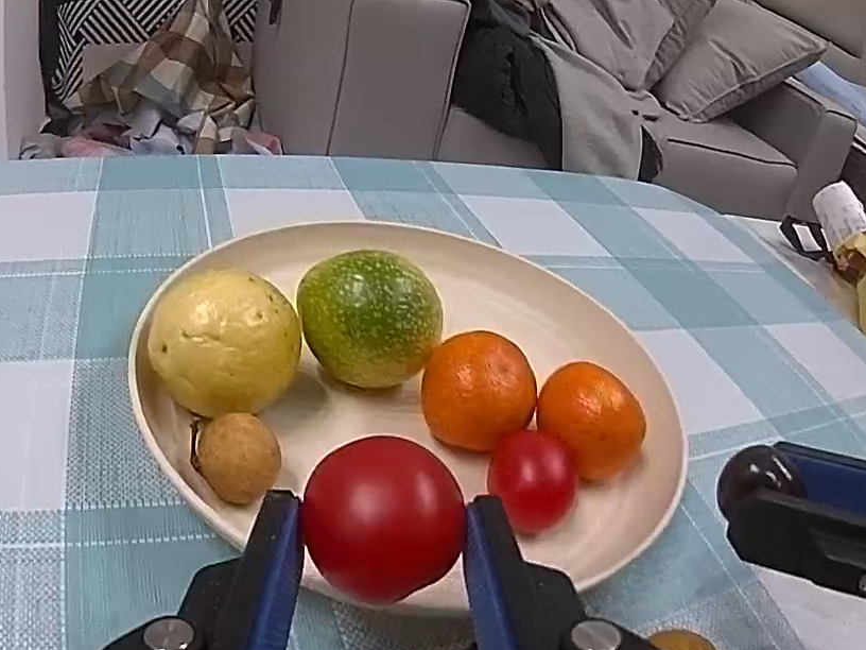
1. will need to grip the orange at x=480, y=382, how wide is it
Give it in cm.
Around 4.8 cm
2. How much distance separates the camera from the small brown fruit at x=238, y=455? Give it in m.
Around 0.221 m
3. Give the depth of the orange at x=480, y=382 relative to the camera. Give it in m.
Around 0.259 m
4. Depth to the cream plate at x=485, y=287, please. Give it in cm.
Around 37.0 cm
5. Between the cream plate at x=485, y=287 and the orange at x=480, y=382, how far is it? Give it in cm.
Around 12.3 cm
